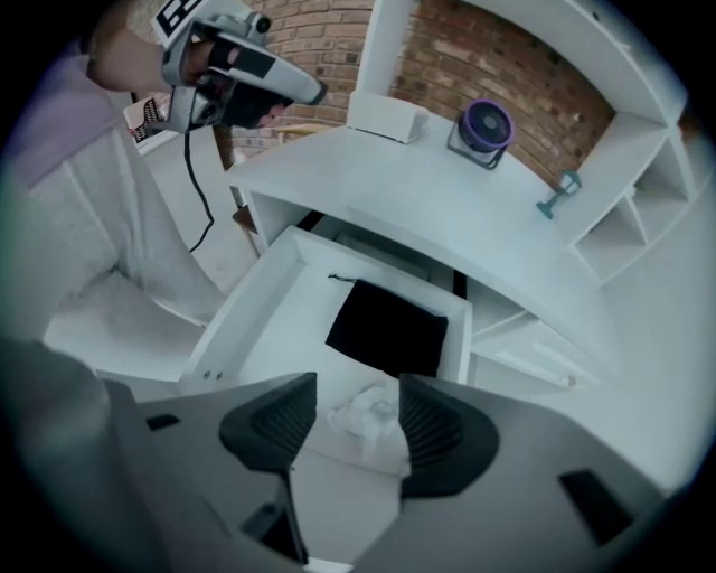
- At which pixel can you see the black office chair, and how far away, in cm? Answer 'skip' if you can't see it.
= skip
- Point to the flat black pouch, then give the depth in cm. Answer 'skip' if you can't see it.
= (387, 328), 26.8 cm
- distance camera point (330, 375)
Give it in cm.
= 24.4
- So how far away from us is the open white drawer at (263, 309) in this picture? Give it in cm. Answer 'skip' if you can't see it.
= 26.5
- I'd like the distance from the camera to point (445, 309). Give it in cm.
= 26.7
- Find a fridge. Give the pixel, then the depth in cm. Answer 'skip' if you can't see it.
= skip
